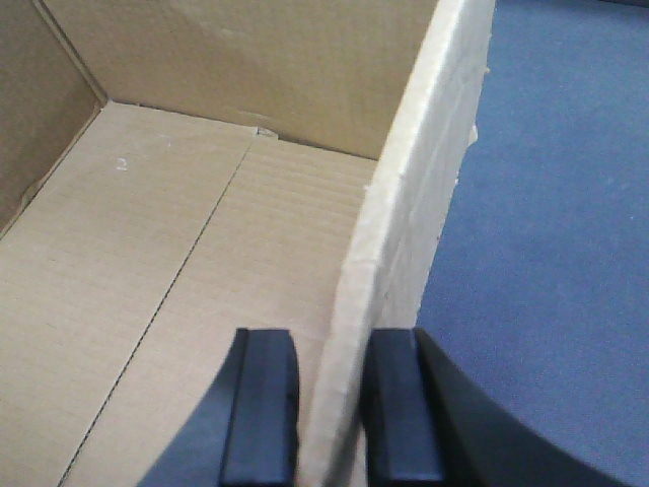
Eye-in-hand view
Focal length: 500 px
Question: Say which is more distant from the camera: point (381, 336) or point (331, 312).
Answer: Point (331, 312).

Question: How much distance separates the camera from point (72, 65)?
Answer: 37.7 cm.

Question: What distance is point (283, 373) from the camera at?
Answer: 8.9 cm.

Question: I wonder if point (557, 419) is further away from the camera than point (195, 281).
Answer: Yes.

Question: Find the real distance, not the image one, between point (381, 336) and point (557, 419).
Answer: 35.4 cm.

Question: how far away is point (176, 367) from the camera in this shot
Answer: 29.3 cm.

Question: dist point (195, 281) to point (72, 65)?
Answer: 19.5 cm.

